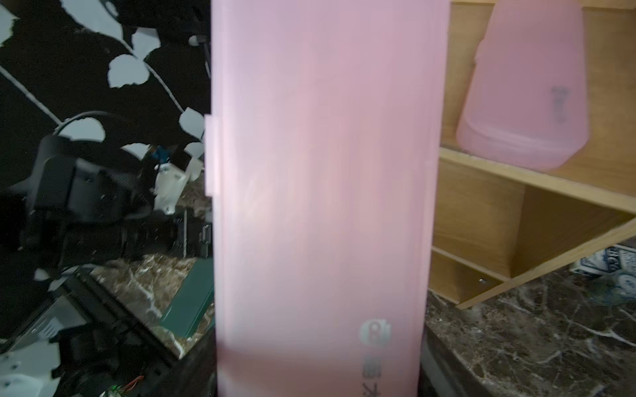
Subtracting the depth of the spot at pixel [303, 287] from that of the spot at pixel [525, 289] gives 13.0 inches.
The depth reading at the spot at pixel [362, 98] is 2.4 inches.
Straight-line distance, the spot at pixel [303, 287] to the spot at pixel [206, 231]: 11.0 inches.
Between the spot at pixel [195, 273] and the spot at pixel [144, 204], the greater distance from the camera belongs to the spot at pixel [195, 273].
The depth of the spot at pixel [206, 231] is 12.0 inches.
